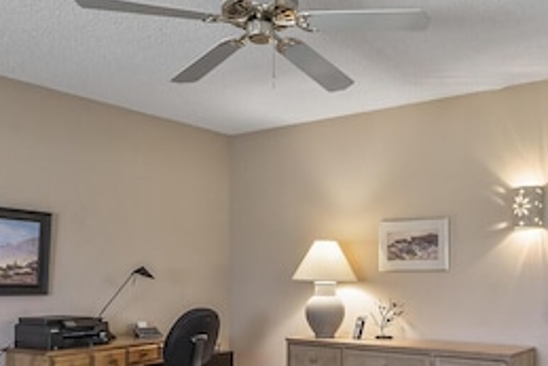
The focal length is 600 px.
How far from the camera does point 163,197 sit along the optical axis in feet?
17.1

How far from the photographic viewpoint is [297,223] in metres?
5.21

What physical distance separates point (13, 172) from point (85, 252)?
743mm

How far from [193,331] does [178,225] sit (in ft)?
4.67

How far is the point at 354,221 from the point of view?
4828 millimetres

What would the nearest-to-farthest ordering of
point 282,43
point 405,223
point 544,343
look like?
point 282,43
point 544,343
point 405,223

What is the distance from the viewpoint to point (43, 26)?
3466mm

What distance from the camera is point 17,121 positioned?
439 centimetres

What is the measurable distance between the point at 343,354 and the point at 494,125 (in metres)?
1.92

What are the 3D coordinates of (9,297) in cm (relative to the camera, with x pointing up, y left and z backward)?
(-79, 174, -418)

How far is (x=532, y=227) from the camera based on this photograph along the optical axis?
150 inches

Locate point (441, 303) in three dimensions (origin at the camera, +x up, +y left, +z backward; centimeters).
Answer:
(-90, -124, -422)

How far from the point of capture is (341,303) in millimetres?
4520

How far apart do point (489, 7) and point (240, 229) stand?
3284mm

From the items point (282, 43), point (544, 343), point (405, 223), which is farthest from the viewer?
point (405, 223)

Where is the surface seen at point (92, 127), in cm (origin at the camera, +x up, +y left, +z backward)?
(38, 133, -480)

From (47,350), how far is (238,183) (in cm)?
236

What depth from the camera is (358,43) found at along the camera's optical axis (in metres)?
3.45

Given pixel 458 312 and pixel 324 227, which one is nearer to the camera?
pixel 458 312

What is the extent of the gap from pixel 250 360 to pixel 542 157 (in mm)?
3083

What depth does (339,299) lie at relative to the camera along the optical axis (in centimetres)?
472

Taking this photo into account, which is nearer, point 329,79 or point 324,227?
point 329,79

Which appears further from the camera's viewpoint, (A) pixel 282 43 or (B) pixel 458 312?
(B) pixel 458 312
